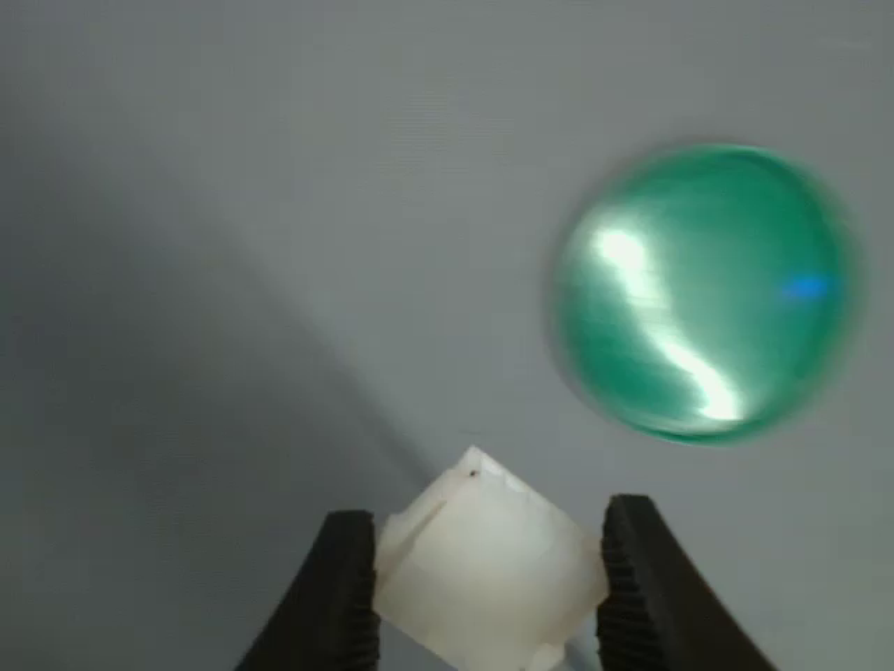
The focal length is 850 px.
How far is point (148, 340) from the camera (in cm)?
23.5
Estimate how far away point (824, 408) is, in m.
0.27
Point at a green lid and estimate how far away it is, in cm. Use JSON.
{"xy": [700, 276], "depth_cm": 25.7}
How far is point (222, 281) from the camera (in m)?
0.24
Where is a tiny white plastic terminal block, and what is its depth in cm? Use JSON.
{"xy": [489, 579], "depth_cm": 11.6}
